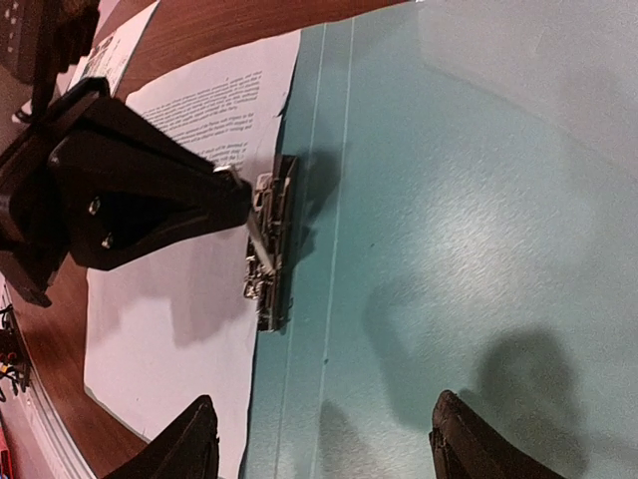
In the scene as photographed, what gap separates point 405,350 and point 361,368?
2.2cm

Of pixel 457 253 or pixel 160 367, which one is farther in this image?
pixel 160 367

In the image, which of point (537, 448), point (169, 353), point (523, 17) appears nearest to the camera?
point (537, 448)

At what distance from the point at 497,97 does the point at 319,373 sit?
6.36 inches

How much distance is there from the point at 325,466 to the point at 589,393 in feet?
0.414

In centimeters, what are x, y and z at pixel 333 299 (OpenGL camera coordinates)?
(0.6, -2.9, -16.1)

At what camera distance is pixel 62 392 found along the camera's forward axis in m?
0.282

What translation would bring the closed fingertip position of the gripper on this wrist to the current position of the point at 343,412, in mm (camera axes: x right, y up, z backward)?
(10, -29, -52)

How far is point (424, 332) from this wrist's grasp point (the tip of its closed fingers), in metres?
0.064

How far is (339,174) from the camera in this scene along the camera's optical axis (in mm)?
174

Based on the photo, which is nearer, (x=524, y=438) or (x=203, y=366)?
(x=524, y=438)

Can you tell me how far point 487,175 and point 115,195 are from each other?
16.2 cm

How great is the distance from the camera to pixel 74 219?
0.113m

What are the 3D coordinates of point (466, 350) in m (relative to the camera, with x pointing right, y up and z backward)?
(0.061, -0.047, -0.128)

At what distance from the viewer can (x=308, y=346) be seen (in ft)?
0.528

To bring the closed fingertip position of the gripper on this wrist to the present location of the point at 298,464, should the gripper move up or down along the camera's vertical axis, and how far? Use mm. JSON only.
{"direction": "down", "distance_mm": 63}

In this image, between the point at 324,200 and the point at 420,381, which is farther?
the point at 324,200

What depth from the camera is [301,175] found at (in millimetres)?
185

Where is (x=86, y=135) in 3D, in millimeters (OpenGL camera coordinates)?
(-88, 39, -103)

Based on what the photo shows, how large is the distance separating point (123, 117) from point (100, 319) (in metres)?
0.215

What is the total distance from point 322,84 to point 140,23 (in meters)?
0.409

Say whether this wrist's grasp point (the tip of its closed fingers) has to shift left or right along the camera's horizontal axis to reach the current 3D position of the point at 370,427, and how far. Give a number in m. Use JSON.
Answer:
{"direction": "right", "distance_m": 0.022}

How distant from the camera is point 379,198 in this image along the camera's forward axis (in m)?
0.161

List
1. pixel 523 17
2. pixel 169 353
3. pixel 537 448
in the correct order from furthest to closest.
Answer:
pixel 169 353 → pixel 523 17 → pixel 537 448

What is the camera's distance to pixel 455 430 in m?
0.074

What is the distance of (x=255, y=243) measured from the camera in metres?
0.161

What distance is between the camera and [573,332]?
0.356ft
